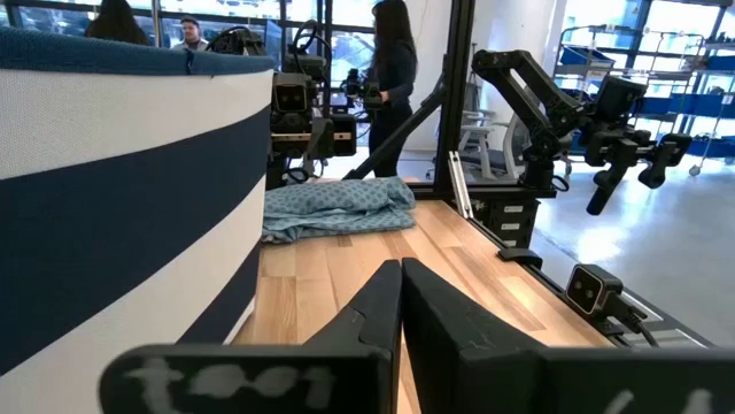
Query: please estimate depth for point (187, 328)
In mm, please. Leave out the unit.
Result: 238
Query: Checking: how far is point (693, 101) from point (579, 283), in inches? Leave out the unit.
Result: 188.5
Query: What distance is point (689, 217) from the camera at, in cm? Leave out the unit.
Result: 335.6
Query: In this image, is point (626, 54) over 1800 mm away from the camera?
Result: yes
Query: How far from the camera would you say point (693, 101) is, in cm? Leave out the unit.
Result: 384.1
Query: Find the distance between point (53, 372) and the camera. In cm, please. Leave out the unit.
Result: 13.7
